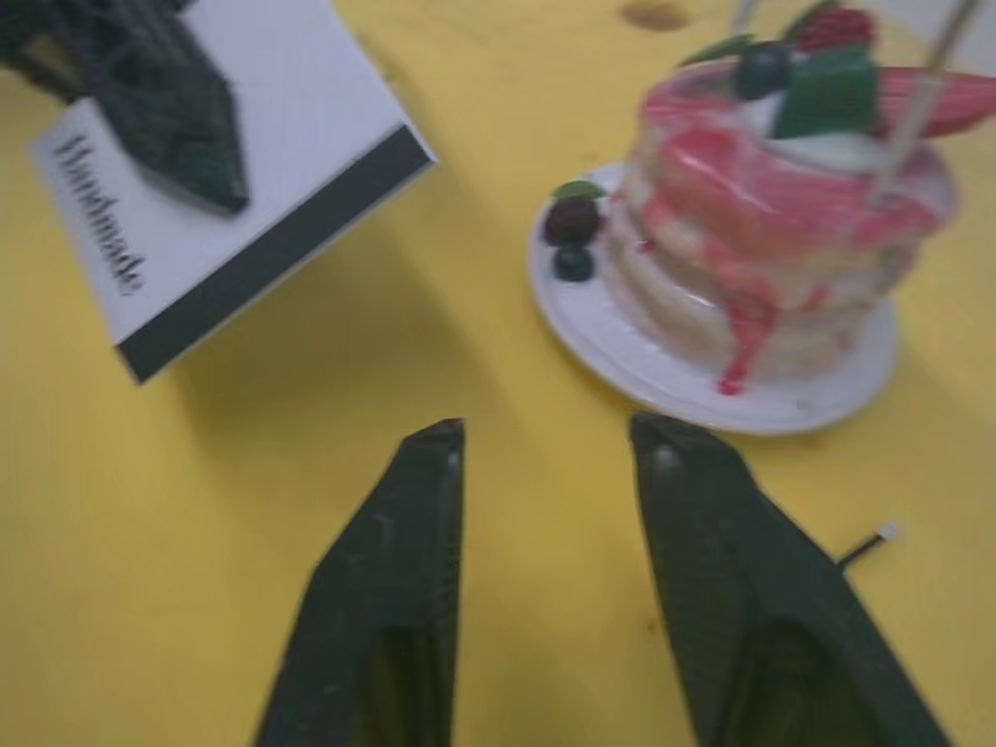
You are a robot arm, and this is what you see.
Query: Measure the dark striking strip located at (x=279, y=257) for me, longest side. Use a full sentence.
Result: The span of the dark striking strip located at (x=279, y=257) along its longest direction is 8.1 cm.
Query: What's the camera depth reading for the dark striking strip located at (x=279, y=257)? Use a full sentence.
Result: Along the camera's viewing axis, the dark striking strip located at (x=279, y=257) is 13.0 cm out.
